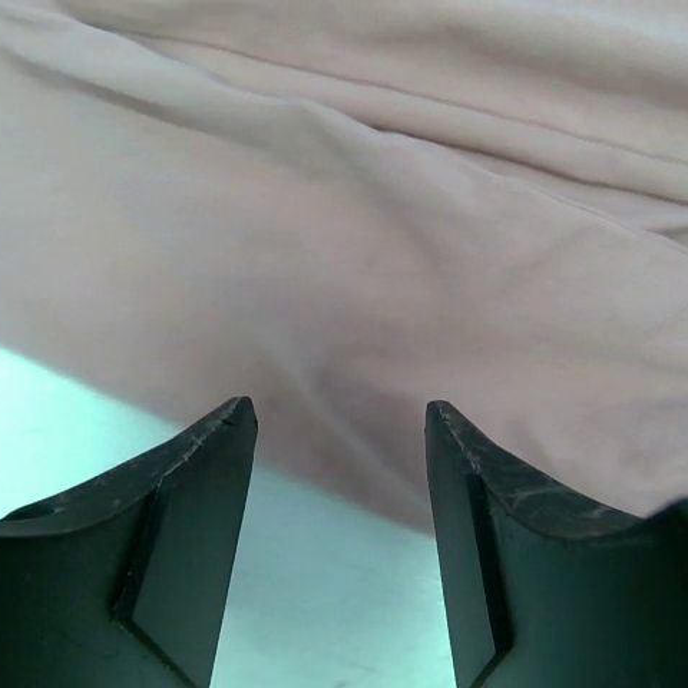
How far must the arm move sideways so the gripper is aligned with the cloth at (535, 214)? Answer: Roughly 2.4 inches to the right for the cloth.
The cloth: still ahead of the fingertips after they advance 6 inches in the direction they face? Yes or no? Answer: no
